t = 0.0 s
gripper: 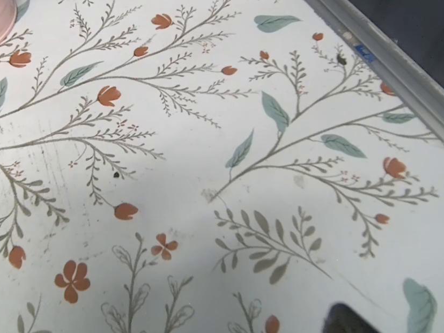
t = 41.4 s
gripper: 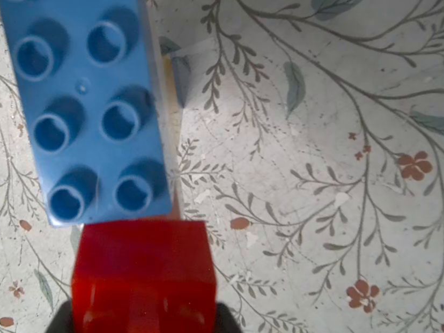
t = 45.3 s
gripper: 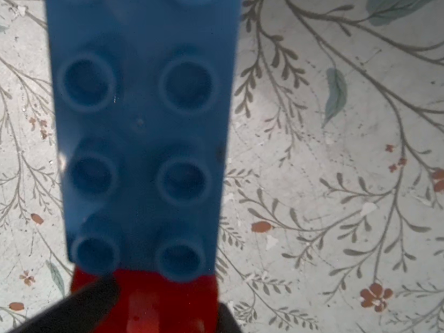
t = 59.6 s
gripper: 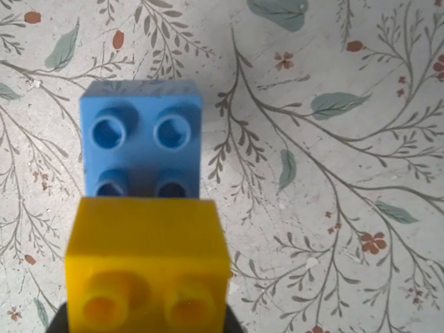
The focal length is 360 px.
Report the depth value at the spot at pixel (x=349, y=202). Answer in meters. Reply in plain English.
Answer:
Somewhere near 0.247 m.
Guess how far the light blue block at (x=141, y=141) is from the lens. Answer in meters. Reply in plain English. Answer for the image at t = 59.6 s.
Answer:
Estimated at 0.088 m.
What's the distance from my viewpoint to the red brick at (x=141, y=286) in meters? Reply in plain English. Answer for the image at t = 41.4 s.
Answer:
0.078 m, roughly.
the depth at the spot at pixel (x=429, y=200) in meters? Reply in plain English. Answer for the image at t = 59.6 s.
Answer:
It's about 0.254 m away.
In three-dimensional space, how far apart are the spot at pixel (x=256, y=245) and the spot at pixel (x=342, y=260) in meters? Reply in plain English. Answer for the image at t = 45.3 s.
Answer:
Estimated: 0.048 m.
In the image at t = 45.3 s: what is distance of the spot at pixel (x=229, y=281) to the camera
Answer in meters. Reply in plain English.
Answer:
Its depth is about 0.233 m.
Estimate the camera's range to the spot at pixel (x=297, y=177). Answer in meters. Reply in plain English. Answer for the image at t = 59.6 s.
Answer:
Close to 0.235 m.
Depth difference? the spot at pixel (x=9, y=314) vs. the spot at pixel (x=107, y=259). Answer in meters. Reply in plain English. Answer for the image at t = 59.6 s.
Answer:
It's 0.175 m deeper.
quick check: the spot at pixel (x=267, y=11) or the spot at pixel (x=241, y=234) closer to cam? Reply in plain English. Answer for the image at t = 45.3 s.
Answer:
The spot at pixel (x=267, y=11) is closer.
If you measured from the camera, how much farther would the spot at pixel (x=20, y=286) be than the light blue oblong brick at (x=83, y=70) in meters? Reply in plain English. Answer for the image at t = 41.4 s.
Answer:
Approximately 0.152 m.
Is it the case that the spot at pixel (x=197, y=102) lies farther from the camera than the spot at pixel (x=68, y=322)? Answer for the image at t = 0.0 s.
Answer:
yes
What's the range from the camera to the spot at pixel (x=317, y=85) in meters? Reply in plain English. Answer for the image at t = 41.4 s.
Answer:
Roughly 0.197 m.
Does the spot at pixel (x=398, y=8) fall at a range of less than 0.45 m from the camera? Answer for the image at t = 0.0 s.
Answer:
yes
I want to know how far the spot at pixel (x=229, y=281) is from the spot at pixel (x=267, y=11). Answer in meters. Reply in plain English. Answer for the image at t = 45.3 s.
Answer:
Best guess: 0.147 m.
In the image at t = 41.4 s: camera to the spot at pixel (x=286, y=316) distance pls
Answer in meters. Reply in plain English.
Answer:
Close to 0.241 m.
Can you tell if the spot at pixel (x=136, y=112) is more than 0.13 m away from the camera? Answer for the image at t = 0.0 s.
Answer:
yes
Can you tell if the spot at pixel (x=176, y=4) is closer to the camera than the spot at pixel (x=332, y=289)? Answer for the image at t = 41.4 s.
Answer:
yes
